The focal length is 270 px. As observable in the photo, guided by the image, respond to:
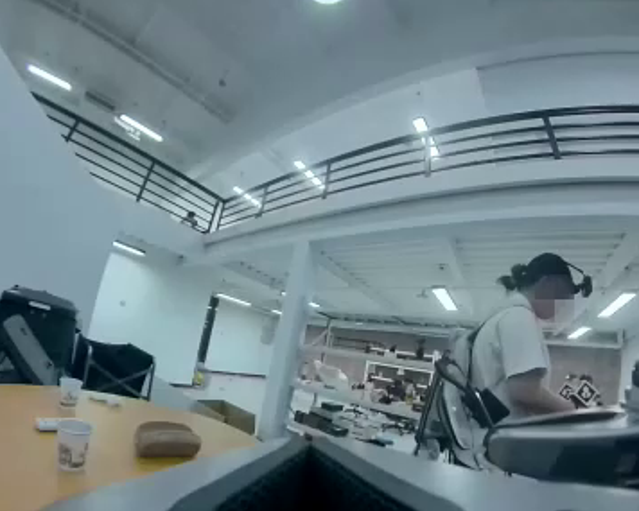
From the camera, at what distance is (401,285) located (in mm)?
4636

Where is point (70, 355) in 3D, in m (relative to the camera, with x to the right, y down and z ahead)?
(-1.664, 0.611, 1.314)

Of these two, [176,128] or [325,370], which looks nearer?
[325,370]

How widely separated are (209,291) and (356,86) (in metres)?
4.85

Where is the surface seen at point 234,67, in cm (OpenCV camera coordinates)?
(-155.1, -366.7, 466.9)

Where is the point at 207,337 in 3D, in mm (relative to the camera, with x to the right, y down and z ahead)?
(-2387, 1715, 5269)

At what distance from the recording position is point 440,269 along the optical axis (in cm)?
377.1

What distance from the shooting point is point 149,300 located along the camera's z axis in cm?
463.0

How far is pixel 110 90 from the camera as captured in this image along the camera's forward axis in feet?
16.36

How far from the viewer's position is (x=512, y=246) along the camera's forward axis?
277.6cm

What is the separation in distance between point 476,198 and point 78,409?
2773mm

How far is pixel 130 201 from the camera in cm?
360.3

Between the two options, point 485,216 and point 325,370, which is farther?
point 325,370

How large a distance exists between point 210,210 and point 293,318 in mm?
3320

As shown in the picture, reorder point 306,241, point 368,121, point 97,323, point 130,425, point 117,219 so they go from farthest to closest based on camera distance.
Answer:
point 368,121 > point 97,323 > point 306,241 > point 117,219 > point 130,425

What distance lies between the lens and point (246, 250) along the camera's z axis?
12.497ft

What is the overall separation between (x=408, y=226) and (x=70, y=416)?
8.376 ft

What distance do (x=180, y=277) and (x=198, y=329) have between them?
3.901 feet

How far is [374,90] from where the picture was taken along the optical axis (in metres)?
3.85

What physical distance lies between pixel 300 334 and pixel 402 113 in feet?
14.16

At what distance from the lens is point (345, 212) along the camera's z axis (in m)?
2.91

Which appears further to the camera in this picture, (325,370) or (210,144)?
(210,144)

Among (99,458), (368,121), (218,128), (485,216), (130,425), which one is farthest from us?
(218,128)
